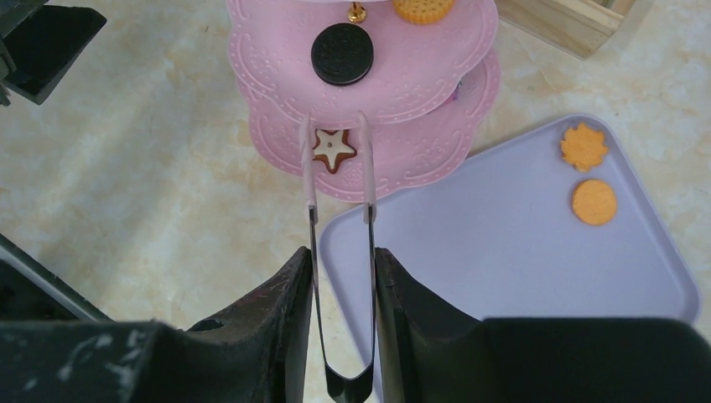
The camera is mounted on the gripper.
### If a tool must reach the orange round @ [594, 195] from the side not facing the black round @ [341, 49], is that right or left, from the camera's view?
right

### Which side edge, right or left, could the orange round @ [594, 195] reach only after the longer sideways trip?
left

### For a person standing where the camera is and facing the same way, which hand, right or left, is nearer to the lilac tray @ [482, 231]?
right

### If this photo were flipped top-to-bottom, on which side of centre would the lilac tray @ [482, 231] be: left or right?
right

